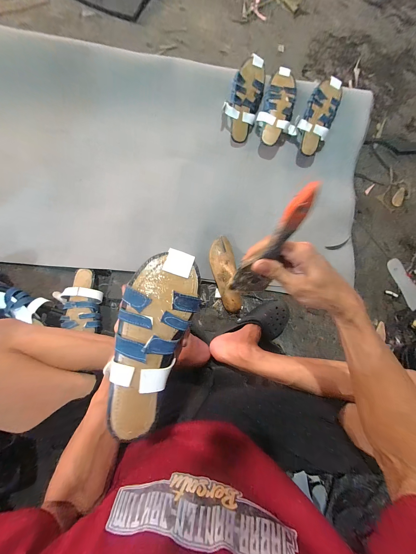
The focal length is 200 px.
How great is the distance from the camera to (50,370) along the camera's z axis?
13.11 inches

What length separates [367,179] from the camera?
28.06 inches

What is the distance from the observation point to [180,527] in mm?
194

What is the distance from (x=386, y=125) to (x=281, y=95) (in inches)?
18.12

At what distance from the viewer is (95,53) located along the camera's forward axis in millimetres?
579

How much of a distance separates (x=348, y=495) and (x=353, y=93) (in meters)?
1.21

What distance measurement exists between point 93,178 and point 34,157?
22.1 cm

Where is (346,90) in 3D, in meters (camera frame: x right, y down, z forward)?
(0.435, -0.586, 0.622)

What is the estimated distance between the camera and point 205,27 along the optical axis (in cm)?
71.6

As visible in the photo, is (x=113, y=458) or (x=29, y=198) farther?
(x=29, y=198)

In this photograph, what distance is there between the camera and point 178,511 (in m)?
0.21

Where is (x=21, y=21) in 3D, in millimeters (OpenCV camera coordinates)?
(-639, -878, 677)

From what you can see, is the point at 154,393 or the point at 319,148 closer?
the point at 154,393

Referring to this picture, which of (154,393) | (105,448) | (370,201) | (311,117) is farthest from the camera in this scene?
(370,201)

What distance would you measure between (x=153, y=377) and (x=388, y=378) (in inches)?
11.83

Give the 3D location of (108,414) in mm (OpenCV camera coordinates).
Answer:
(-121, 167, 240)

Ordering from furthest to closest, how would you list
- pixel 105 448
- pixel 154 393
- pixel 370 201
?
pixel 370 201, pixel 105 448, pixel 154 393

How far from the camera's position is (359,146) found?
665 mm

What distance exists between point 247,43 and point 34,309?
113.8 centimetres

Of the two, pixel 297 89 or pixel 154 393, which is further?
pixel 297 89

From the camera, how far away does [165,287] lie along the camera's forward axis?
9.98 inches

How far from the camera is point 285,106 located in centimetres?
62.6

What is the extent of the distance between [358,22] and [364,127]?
1.591 feet
